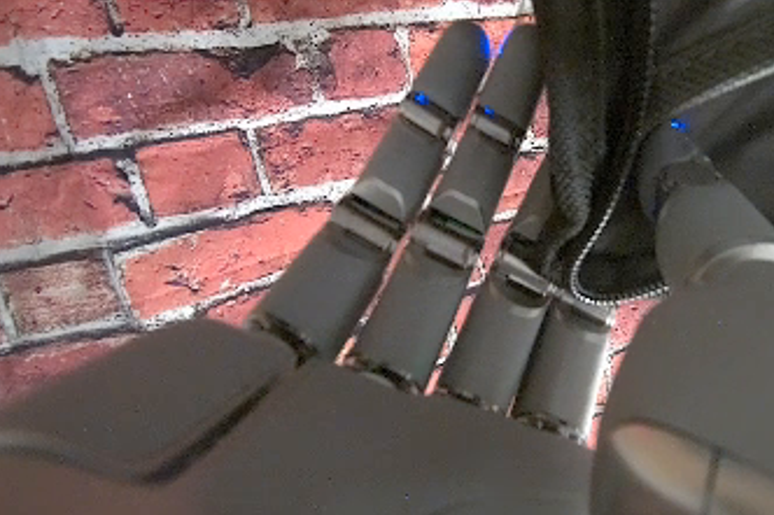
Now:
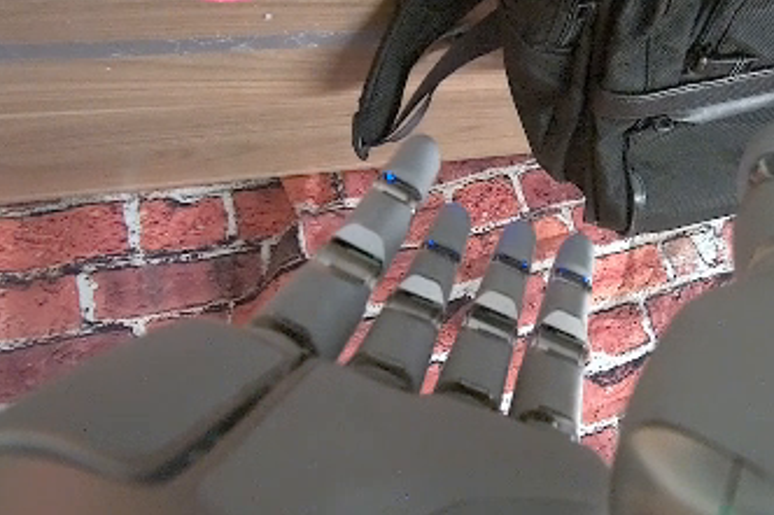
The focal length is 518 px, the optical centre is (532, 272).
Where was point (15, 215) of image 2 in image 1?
out of view
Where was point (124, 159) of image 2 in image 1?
out of view
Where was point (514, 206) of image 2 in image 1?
out of view
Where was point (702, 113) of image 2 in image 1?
out of view
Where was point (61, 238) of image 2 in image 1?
out of view
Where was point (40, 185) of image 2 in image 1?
out of view
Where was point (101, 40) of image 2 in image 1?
out of view
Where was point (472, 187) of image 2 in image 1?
out of view
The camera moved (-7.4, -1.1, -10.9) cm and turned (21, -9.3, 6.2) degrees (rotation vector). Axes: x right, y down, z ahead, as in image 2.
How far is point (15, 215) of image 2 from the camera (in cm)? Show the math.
In image 1: out of view, so can't triangulate
Estimated depth: about 57.6 cm
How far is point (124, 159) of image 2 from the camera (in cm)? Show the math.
In image 1: out of view, so can't triangulate
Estimated depth: about 52.5 cm
